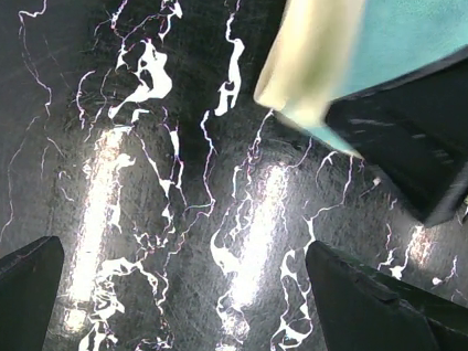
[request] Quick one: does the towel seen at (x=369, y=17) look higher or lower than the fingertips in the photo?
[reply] Higher.
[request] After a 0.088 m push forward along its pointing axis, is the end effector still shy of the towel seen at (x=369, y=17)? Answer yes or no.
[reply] Yes.
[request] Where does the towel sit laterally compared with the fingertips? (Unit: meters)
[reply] 0.111 m to the right.
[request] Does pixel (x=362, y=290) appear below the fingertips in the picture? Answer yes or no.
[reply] Yes.
